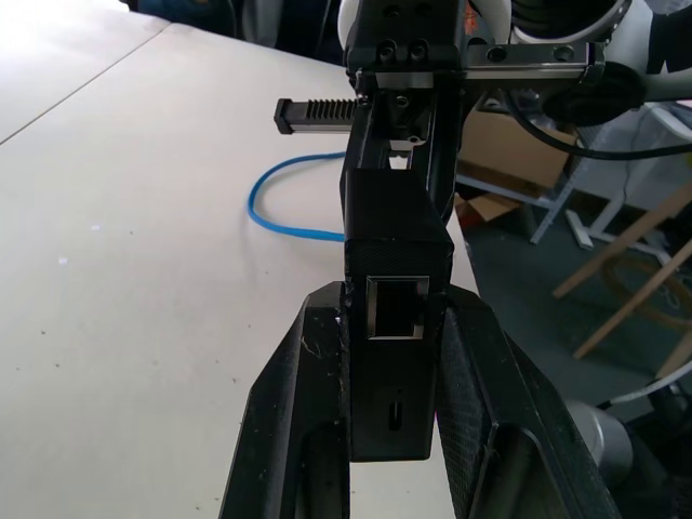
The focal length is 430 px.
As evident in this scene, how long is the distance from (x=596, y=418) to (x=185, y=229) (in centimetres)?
37.1

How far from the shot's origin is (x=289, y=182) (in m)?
0.386

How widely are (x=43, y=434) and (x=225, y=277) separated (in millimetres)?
128

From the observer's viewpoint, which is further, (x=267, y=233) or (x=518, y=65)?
(x=267, y=233)

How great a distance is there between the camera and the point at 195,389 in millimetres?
218

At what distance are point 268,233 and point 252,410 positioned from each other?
27.1 cm

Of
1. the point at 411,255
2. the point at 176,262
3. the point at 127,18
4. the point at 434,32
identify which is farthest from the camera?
the point at 127,18

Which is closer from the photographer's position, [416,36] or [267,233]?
[416,36]

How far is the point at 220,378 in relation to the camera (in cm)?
22.5

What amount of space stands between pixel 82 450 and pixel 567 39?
318 millimetres

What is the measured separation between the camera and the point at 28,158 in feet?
1.073

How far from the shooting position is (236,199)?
0.349 m

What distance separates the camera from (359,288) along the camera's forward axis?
0.082m

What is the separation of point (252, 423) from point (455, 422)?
0.116 feet

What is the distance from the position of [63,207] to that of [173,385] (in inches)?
6.71

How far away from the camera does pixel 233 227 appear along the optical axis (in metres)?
0.323

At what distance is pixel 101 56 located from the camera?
0.490m

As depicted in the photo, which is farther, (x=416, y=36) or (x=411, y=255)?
(x=416, y=36)

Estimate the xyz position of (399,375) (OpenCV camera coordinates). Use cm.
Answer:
(1.1, 2.3, 8.7)

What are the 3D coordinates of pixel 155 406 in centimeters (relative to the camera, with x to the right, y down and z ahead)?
(-9.4, 7.1, 20.8)

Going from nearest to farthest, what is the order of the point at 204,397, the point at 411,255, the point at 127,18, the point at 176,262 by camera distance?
the point at 411,255
the point at 204,397
the point at 176,262
the point at 127,18

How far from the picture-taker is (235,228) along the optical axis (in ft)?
1.057

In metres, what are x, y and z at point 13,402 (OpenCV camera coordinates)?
(-0.155, 0.066, 0.196)
